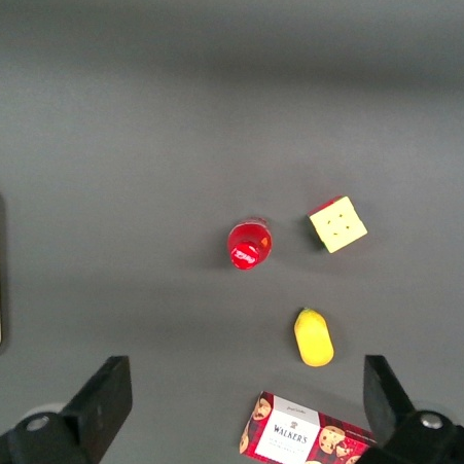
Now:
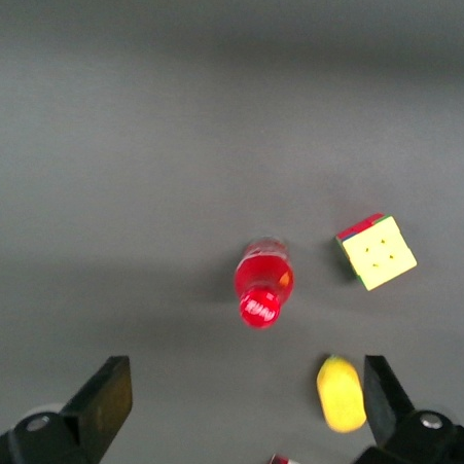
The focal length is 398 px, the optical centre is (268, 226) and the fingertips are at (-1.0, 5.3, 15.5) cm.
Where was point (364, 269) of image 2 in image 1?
[327, 236]
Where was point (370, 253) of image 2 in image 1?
[331, 225]
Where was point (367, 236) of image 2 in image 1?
[329, 211]
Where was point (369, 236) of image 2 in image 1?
[330, 211]
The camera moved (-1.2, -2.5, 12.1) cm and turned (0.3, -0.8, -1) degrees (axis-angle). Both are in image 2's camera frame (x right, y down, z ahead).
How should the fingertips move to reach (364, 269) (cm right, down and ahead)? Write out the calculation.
Match in image 1: (327, 236)
Lens distortion: small
With the camera's turn undone = (327, 236) rotated by (-0.3, 0.8, 1) degrees = (332, 239)
Disparity in x = 332 - 364 = -32 px
Pixels from centre = 332 - 268 = 64 px
Depth = (focal length · move right - pixels from centre · move ahead) / disparity = (398 · (-1.2) - 64 · 12.1) / (-32) = (-477.6 - 774.4) / (-32) = -1252 / (-32) = 39.1 cm
Right of the camera = (x - centre x) · depth / focal length = (364 - 268) · 39.1 / 398 = 9.4 cm
Down from the camera = (y - centre y) · depth / focal length = (269 - 226) · 39.1 / 398 = 4.2 cm
From the fingertips = (right, down, depth) - fingertips = (9.4, 4.2, 39.1) - (-1.0, 5.3, 15.5) = (10.4, -1.1, 23.6) cm
Is that point where the fingertips would close? no
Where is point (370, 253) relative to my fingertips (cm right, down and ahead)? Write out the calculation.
Match in image 1: (331, 225)
Lens distortion: small
With the camera's turn undone = (331, 225) rotated by (-0.3, 0.8, 1) degrees = (337, 228)
Disparity in x = 337 - 370 = -33 px
Pixels from centre = 337 - 268 = 69 px
Depth = (focal length · move right - pixels from centre · move ahead) / disparity = (398 · (-1.2) - 69 · 12.1) / (-33) = (-477.6 - 834.9) / (-33) = -1312.5 / (-33) = 39.8 cm
Right of the camera = (x - centre x) · depth / focal length = (370 - 268) · 39.8 / 398 = 10.2 cm
Down from the camera = (y - centre y) · depth / focal length = (253 - 226) · 39.8 / 398 = 2.7 cm
From the fingertips = (right, down, depth) - fingertips = (10.2, 2.7, 39.8) - (-1.0, 5.3, 15.5) = (11.2, -2.6, 24.3) cm
Is that point where the fingertips would close? no
